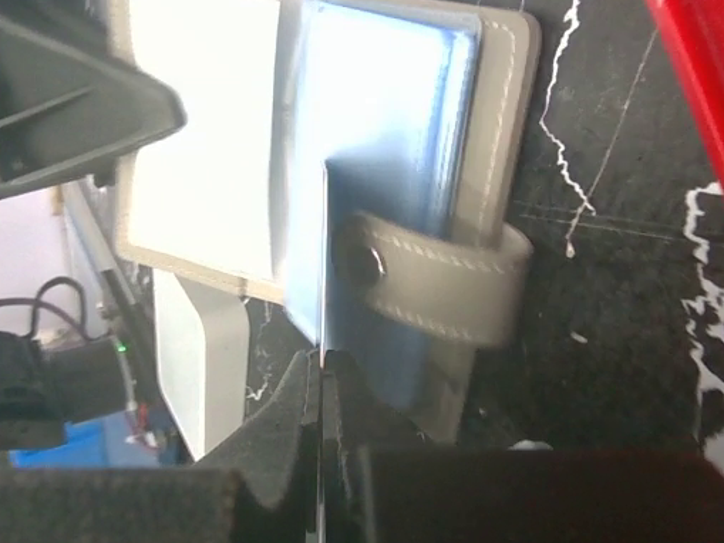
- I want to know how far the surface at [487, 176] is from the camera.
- Roughly 0.126 m from the viewpoint.
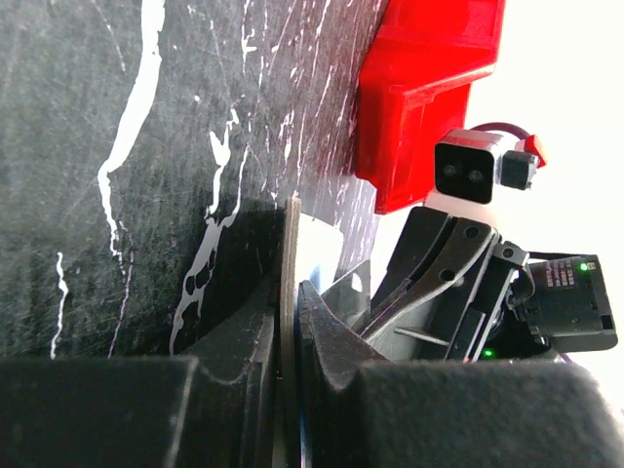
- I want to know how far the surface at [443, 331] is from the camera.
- Roughly 0.258 m from the viewpoint.
